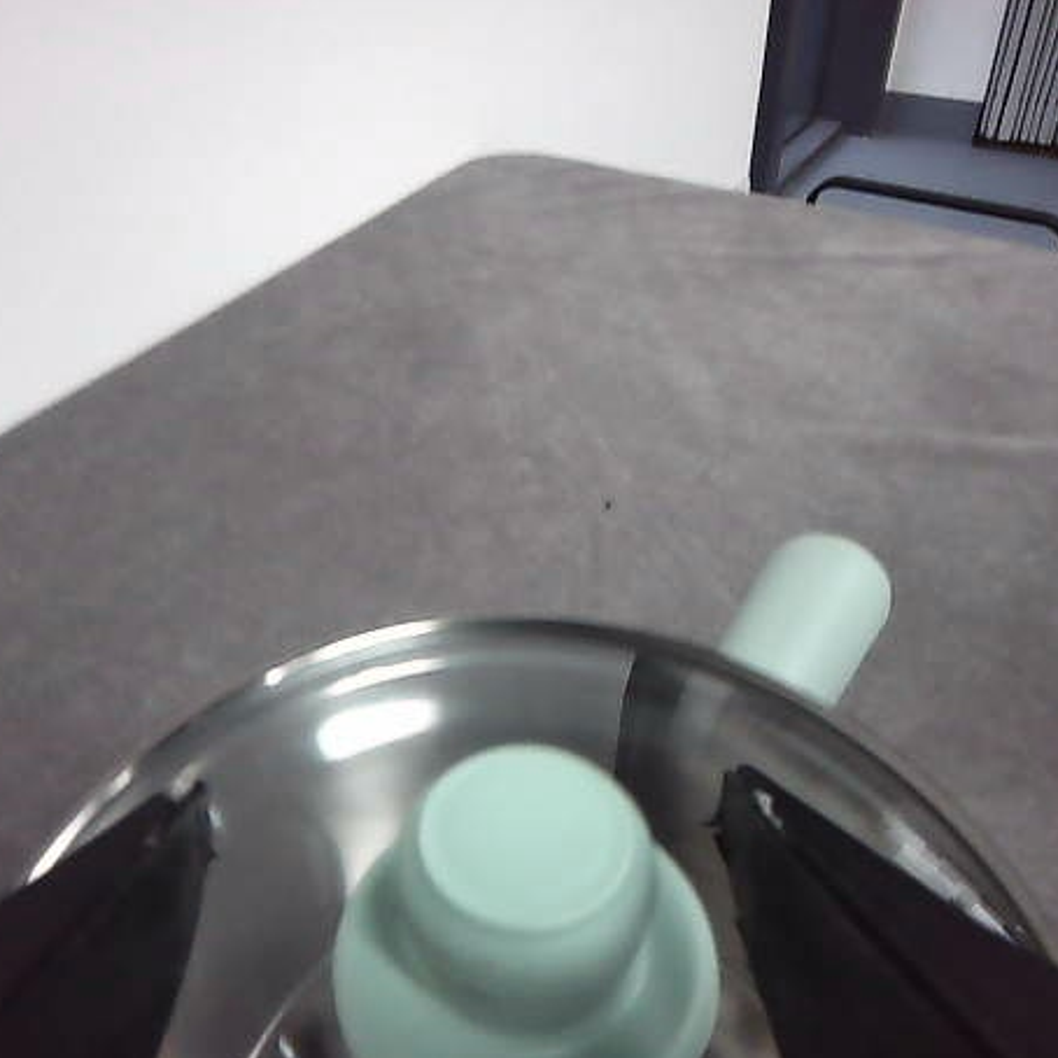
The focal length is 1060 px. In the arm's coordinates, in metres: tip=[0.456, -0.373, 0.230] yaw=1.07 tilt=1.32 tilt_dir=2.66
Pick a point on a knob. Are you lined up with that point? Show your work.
Knob: at (525, 912)
Going straight down, the gripper lands at: (478, 827)
Gap right in the image ≈ 0.005 m
Gap up in the image ≈ -0.010 m
Image right, in the arm's axes = (cos(yaw), sin(yaw)) = (cos(1.07), sin(1.07)) = (0.480, 0.877)
Image up, in the arm's axes = (-sin(yaw), cos(yaw)) = (-0.877, 0.480)
Move = gap right * image right + gap up * image up = 0.005 * (0.480, 0.877) + (-0.010) * (-0.877, 0.480) = (0.011, 0.000) m
Goal = tip + move = (0.456, -0.373) + (0.011, 0.000) = (0.467, -0.373) m
Length of the move = sqrt(0.011^2 + 0.000^2) = 0.011 m
Lined up (within 0.02 m)? 0.011 < 0.02, so yes
